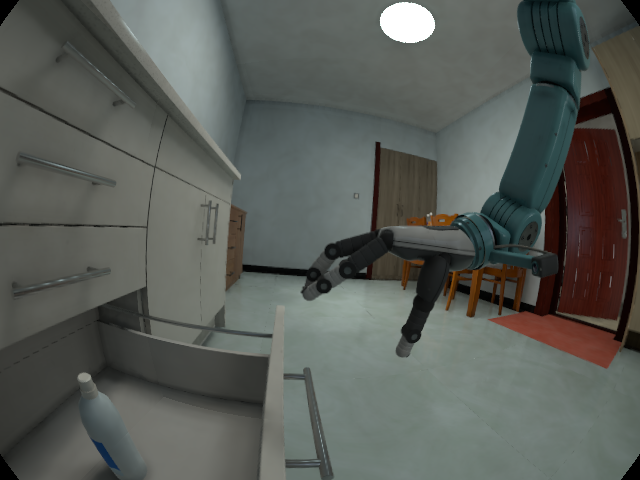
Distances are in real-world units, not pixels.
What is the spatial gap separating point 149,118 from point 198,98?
1678mm

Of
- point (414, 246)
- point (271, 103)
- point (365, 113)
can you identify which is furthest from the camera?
point (365, 113)

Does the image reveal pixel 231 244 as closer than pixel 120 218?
No

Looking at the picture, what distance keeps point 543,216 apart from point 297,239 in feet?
10.424

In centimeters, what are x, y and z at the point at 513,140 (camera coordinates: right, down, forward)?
(233.4, -120.0, 192.5)

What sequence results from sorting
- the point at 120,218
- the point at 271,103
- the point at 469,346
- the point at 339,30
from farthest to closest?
the point at 271,103, the point at 339,30, the point at 469,346, the point at 120,218

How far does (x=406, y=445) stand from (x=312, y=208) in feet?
10.247

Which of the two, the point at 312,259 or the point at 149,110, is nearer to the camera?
the point at 149,110

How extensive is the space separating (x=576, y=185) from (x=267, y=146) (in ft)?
13.360

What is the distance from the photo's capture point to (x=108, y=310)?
0.414 m

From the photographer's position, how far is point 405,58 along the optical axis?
1945 millimetres

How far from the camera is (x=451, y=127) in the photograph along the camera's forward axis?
3.159m

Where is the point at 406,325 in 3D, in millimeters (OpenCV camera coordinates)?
(87, 86, 212)

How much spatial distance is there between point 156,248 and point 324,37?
256.6 centimetres

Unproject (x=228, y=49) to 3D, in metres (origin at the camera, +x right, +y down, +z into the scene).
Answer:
(-1.020, -2.125, 1.829)

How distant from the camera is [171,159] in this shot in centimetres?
51.7

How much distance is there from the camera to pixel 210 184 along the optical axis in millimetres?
871

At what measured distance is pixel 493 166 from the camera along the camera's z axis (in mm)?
2324

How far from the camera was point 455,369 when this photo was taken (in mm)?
891

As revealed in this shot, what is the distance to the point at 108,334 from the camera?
39.1cm

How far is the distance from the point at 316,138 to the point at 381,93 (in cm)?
121.2

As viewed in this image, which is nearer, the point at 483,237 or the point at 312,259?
the point at 483,237

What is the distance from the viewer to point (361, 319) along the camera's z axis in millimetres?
1653
